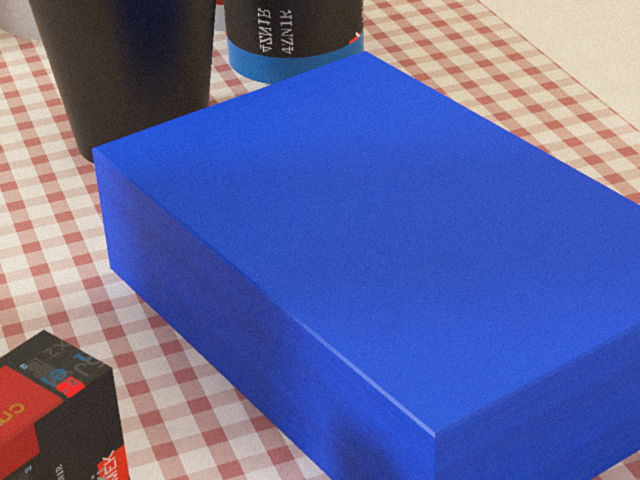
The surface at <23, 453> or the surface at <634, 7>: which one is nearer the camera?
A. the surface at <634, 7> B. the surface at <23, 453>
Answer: B
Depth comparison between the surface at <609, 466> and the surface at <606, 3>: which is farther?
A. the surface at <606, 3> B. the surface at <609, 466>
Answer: A
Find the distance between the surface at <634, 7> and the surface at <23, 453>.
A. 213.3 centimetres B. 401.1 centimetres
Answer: A
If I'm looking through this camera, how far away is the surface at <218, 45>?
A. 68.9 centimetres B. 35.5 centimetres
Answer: A
